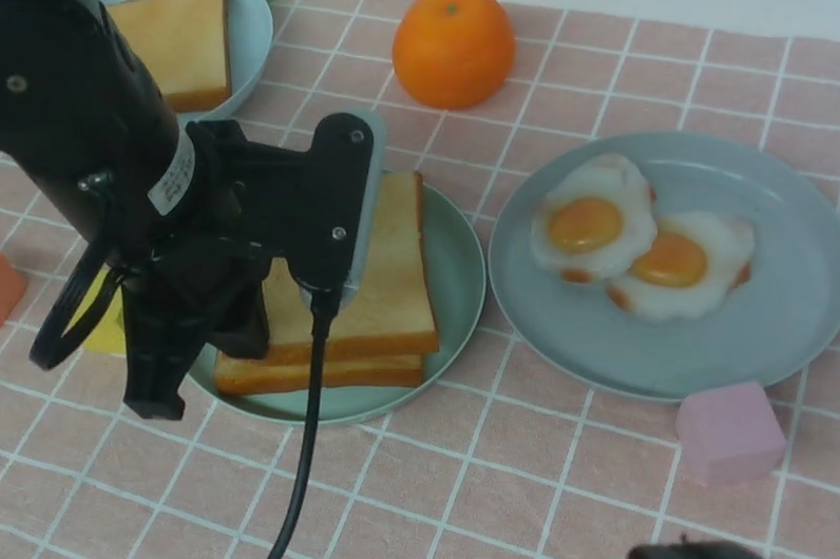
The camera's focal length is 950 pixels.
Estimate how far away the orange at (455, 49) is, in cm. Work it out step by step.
Actual span: about 7.7 cm
Opposite edges: (392, 49), (515, 49)
Span in pixels = 515 - 392 = 123 px
Distance = focal length * actual span / span in pixels = 950 * 7.7 / 123 = 59.5 cm
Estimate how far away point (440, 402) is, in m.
0.52
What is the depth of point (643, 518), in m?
0.46
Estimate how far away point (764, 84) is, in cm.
60.1
